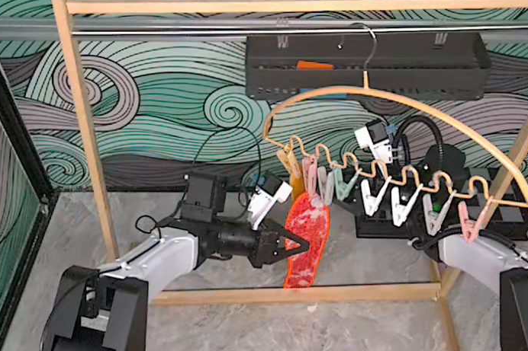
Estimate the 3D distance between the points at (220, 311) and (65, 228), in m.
0.405
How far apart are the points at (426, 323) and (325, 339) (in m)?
0.189
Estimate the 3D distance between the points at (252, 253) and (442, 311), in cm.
38.1
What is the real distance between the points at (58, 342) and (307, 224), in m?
0.452
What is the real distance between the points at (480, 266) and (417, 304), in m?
0.343
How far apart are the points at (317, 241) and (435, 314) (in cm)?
28.1
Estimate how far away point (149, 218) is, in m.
0.756
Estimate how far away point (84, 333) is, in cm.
59.5
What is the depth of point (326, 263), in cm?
110.8
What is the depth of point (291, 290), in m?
1.014
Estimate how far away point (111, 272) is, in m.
0.604
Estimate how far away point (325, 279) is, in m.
1.083
